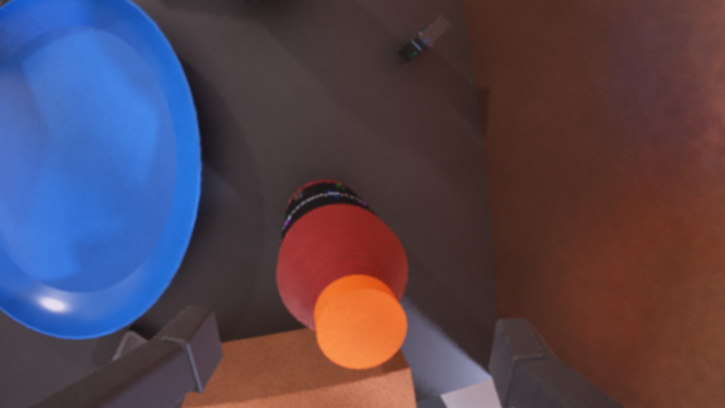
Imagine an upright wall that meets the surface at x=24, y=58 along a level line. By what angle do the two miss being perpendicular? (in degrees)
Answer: 0°
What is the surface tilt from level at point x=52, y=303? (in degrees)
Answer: 41°
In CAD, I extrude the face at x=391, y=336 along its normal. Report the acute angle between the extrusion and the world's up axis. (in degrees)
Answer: 0°
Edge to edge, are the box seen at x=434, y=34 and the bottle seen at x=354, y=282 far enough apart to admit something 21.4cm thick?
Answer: no
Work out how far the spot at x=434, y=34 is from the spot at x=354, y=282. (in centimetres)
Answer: 17.2cm
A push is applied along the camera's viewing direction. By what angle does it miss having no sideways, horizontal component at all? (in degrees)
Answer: 13°
